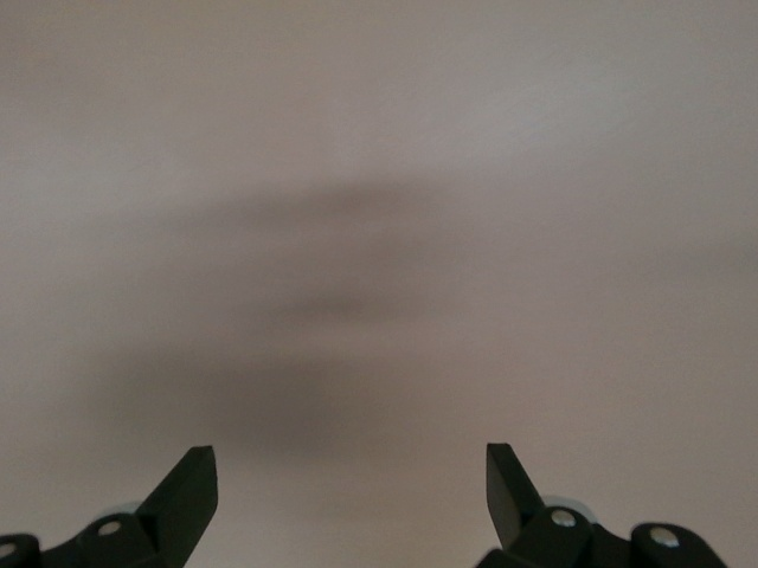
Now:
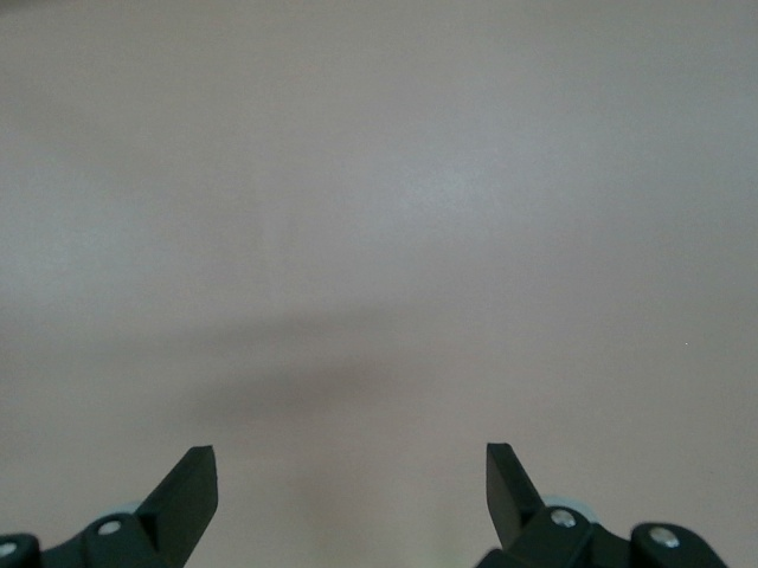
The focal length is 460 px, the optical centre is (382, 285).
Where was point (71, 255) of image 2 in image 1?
[84, 270]
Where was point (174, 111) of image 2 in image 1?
[210, 72]
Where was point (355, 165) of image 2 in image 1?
[477, 159]
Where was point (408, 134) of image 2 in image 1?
[562, 113]
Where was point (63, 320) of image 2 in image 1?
[81, 350]
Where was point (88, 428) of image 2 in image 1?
[121, 475]
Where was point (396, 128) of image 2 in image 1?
[545, 104]
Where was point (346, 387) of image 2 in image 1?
[441, 454]
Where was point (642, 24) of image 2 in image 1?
out of view
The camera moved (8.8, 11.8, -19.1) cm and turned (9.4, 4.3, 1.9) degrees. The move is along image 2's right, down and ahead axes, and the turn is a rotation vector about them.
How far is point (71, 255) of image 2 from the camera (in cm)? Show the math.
Match in image 1: (84, 270)
Lens distortion: small
With the camera's turn undone = (84, 270) rotated by (-9.4, -4.3, -1.9) degrees = (30, 358)
Disparity in y = 358 − 255 = 103 px
Pixels from centre = 358 − 285 = 73 px
Depth = (focal length × move down − pixels from centre × move ahead) ÷ disparity = (460 × 11.8 − 73 × (-19.1)) ÷ 103 = (5428 − (-1394.3)) ÷ 103 = 6822.3 ÷ 103 = 66.2 cm
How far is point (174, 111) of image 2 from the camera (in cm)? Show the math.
Match in image 1: (210, 72)
Lens distortion: small
With the camera's turn undone = (210, 72) rotated by (-9.4, -4.3, -1.9) degrees = (175, 159)
Disparity in y = 159 − 111 = 48 px
Pixels from centre = 159 − 285 = -126 px
Depth = (focal length × move down − pixels from centre × move ahead) ÷ disparity = (460 × 11.8 − (-126) × (-19.1)) ÷ 48 = (5428 − 2406.6) ÷ 48 = 3021.4 ÷ 48 = 62.9 cm
